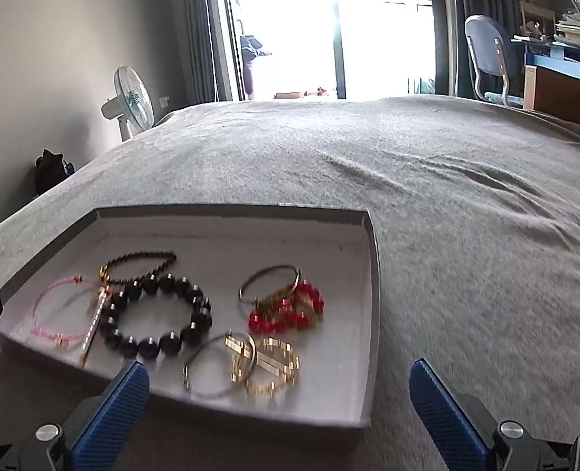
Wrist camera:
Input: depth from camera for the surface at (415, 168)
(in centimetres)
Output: 43.4 centimetres
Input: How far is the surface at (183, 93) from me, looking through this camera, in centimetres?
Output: 243.2 centimetres
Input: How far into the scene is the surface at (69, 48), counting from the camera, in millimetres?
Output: 1280 millimetres
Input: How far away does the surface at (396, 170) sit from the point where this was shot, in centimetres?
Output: 43.5 centimetres
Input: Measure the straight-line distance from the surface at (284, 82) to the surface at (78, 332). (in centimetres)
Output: 296.3 centimetres
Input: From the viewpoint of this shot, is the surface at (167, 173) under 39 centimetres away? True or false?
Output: false
